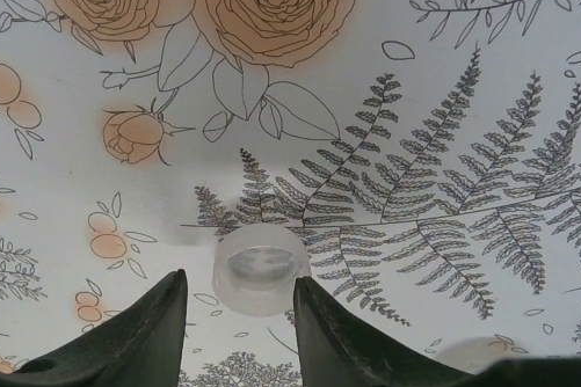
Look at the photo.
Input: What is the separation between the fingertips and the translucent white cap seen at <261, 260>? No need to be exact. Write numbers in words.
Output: one centimetre
